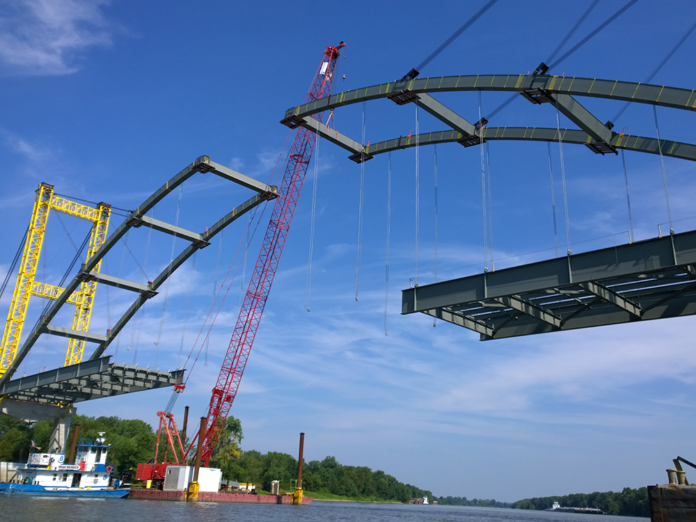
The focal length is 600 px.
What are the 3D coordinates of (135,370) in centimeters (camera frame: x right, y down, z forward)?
(-1752, 905, 5035)

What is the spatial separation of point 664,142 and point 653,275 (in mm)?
7190

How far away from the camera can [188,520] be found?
30826mm

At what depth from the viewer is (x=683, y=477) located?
14.5 metres

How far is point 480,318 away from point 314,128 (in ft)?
50.5

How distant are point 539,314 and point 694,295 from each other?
17.7 ft

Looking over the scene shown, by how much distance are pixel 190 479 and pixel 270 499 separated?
43.2 feet

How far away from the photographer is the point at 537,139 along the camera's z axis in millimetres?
26694

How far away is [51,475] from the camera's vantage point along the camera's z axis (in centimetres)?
5286

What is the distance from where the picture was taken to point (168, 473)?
58.9 metres

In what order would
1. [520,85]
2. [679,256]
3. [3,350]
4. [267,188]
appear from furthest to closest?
1. [3,350]
2. [267,188]
3. [520,85]
4. [679,256]

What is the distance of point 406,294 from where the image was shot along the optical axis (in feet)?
78.3

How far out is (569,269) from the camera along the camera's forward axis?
19.1 meters

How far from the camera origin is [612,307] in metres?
22.3

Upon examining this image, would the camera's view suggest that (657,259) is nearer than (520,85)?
Yes

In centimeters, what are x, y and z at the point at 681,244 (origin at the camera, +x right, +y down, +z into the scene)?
(967, -48, 1696)

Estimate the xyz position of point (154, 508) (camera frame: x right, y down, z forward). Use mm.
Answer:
(-12990, 16622, 40896)

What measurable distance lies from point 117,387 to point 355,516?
85.0ft

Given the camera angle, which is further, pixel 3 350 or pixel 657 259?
pixel 3 350

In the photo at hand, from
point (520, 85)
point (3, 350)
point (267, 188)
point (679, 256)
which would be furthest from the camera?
point (3, 350)

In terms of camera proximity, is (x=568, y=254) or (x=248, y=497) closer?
(x=568, y=254)

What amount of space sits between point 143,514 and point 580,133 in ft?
98.1

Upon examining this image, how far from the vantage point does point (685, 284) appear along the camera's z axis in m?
19.9
